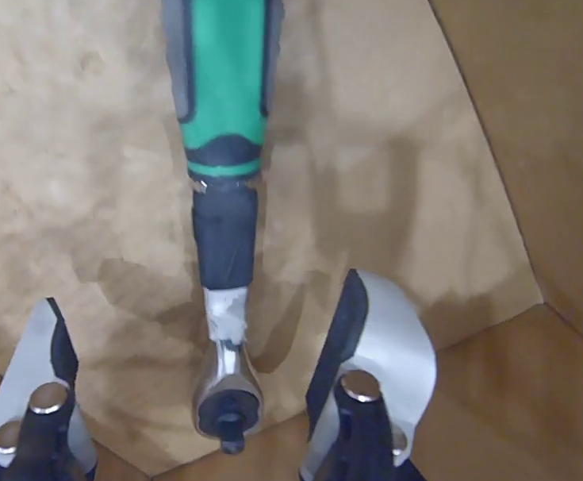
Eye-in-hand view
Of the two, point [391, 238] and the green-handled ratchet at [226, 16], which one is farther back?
Point [391, 238]

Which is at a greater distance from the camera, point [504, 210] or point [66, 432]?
Point [504, 210]

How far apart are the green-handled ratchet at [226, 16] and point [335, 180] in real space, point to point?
Approx. 7 cm

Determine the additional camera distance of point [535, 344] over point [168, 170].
Approx. 2 cm

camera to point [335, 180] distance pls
Approx. 13 cm

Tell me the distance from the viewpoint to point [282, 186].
Approx. 13 cm

